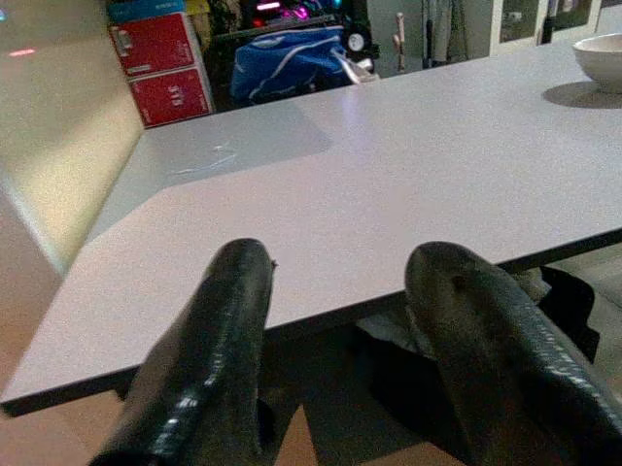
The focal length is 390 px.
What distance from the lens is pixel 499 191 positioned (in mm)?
384

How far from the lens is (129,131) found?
76.5 cm

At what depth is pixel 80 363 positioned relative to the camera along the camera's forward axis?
0.27 metres

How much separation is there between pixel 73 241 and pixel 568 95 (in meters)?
0.69

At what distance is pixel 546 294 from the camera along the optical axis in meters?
0.83

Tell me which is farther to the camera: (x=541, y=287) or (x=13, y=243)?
(x=541, y=287)

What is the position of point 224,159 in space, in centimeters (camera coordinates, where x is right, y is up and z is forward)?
(-12.8, 10.0, 58.0)

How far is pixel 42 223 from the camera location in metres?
0.38

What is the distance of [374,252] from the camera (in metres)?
0.33

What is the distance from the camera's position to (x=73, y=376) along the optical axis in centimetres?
26.5

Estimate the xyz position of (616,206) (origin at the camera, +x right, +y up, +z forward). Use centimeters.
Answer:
(26.1, 1.8, 33.4)

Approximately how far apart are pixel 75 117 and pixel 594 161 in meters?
0.62

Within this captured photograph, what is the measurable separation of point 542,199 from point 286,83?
692 mm

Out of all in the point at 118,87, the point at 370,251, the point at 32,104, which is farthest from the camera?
the point at 118,87

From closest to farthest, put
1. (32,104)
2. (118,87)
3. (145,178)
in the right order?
(32,104), (145,178), (118,87)

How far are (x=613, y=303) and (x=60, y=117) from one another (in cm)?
125.4

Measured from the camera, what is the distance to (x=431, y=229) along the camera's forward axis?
1.131 ft

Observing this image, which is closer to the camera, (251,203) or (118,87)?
(251,203)

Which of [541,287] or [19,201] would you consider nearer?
[19,201]

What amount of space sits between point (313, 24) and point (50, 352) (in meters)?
1.13

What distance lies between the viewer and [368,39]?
1127mm

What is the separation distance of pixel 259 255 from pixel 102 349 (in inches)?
9.74

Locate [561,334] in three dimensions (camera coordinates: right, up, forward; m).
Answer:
(0.040, -0.017, 0.063)
